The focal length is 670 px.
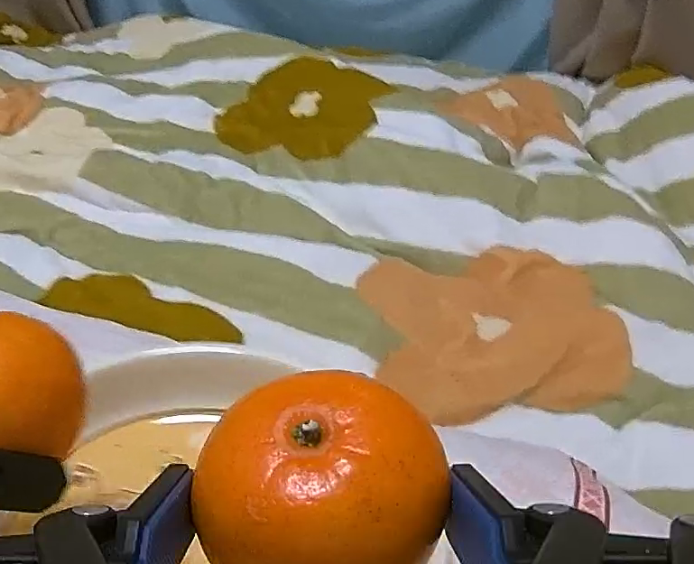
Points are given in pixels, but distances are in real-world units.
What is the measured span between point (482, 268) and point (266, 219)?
252mm

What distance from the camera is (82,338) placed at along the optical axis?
36.7 cm

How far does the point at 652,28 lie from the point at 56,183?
0.94 m

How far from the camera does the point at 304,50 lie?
42.42 inches

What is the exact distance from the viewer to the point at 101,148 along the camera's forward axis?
0.89 meters

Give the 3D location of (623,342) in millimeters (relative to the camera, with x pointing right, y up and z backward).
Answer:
(261, -54, -598)

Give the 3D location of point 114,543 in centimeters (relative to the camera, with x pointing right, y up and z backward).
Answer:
(-3.6, -4.1, -9.5)

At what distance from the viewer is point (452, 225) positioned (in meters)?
0.74

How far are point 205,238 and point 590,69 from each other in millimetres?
782

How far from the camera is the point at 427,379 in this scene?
1.935ft

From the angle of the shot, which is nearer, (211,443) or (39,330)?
(211,443)

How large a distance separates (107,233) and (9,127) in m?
0.38

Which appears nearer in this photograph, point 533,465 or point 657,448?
point 533,465

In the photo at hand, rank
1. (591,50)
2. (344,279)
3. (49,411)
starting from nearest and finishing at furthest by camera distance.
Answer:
(49,411)
(344,279)
(591,50)

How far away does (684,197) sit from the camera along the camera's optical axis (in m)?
0.84

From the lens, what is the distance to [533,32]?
1.33m

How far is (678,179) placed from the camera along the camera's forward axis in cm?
85.5

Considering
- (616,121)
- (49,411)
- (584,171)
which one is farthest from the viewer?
(616,121)

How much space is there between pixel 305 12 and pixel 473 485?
147.9 cm

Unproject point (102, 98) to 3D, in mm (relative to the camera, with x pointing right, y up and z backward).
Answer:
(-403, 310, -1043)

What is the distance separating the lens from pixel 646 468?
0.50 m

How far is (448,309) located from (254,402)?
0.54 metres

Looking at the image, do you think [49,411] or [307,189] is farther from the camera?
[307,189]
